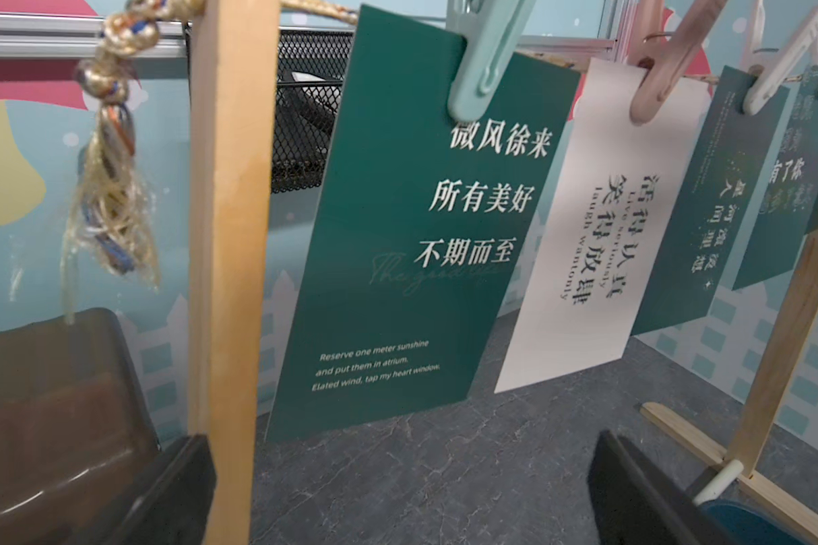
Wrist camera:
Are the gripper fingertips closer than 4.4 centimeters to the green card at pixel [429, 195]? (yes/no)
No.
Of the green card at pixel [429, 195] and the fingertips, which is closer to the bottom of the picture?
The fingertips.
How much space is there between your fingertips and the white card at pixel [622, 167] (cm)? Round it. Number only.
16
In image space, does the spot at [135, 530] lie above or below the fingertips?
Below.
